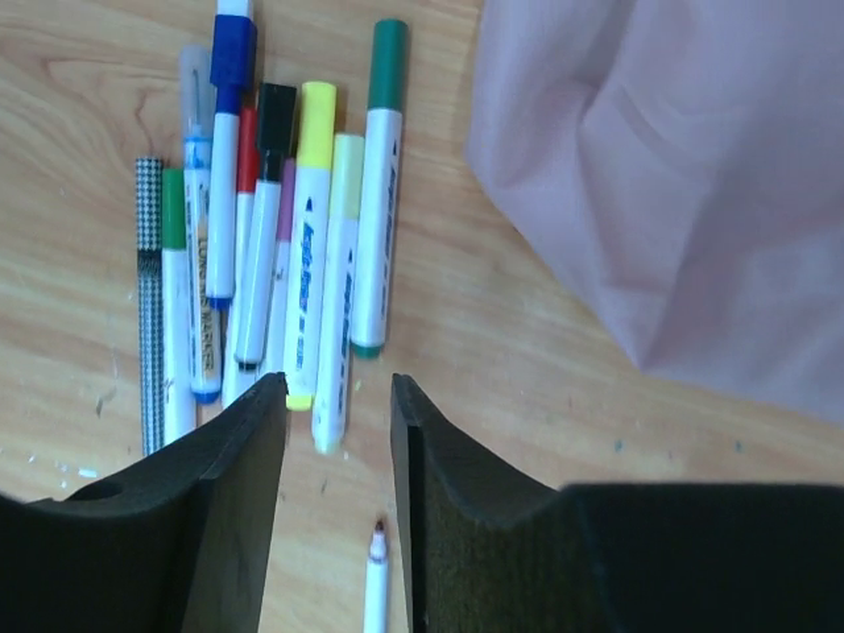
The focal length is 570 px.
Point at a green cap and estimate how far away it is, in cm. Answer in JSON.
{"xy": [173, 174], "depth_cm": 21.2}
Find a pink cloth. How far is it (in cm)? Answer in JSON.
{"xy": [696, 139], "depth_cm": 18.1}
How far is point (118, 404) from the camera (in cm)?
24.2
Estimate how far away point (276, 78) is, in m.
0.212
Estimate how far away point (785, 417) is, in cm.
21.8
